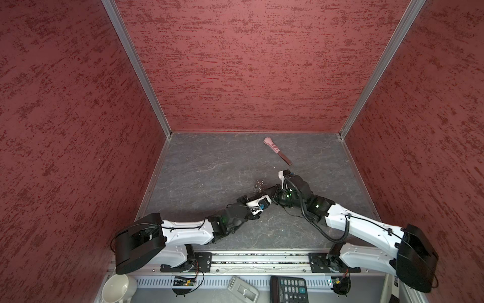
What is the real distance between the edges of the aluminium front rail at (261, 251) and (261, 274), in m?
0.08
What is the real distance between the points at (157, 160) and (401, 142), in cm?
129.2
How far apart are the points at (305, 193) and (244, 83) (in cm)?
66.7
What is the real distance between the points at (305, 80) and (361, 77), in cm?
29.7
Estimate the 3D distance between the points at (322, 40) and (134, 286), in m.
1.28
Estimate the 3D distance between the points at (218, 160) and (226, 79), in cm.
45.8
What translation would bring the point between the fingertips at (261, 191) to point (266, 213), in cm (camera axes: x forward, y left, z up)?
10.1, -3.2, -13.3
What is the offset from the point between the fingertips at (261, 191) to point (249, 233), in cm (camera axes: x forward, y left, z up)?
4.7, 5.3, -20.2
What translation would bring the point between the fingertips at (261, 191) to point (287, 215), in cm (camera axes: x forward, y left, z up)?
10.3, -13.2, -14.2
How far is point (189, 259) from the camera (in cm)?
63.3
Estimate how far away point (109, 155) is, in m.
0.74
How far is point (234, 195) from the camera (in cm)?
94.9
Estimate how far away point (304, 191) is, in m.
0.59
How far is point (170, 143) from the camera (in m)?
1.20
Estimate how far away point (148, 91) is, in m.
1.00
